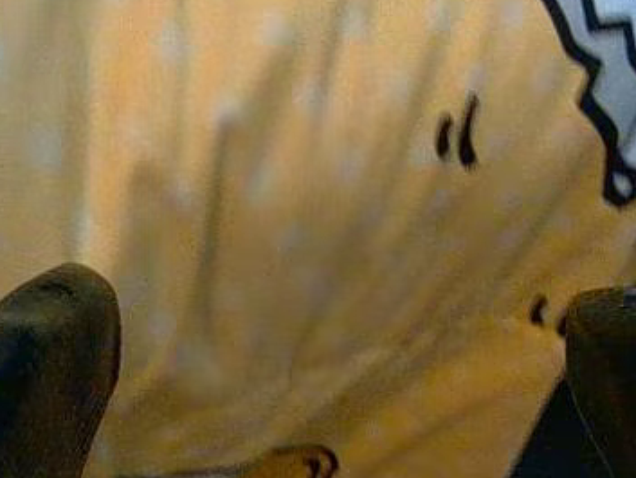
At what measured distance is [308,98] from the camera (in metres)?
0.230

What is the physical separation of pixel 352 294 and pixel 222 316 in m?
0.055

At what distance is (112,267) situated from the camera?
0.216 meters

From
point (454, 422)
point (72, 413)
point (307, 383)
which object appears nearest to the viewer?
point (72, 413)

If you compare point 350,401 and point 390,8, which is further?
point 350,401

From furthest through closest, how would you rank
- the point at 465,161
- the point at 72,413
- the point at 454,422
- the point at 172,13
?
the point at 454,422 > the point at 465,161 > the point at 172,13 > the point at 72,413

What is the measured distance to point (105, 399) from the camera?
0.342 ft

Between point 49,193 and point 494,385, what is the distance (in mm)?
267

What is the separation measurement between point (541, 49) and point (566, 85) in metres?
0.019

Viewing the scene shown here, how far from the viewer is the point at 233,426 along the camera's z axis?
32.9 cm

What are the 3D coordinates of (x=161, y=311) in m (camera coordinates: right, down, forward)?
(-0.052, 0.024, 0.238)

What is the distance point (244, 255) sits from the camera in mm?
244

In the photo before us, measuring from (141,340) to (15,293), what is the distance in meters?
0.158

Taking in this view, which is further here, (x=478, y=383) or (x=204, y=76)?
(x=478, y=383)

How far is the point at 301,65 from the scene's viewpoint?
0.745 ft

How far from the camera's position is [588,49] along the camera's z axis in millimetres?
281

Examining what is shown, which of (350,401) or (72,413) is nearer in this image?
(72,413)

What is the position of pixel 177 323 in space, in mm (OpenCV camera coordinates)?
(-48, 29, 247)

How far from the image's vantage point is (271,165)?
23.1 centimetres

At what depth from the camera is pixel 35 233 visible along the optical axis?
0.658ft

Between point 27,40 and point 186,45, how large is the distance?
0.045m

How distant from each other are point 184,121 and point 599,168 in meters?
0.179

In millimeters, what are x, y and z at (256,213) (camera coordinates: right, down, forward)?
(-20, -8, 237)
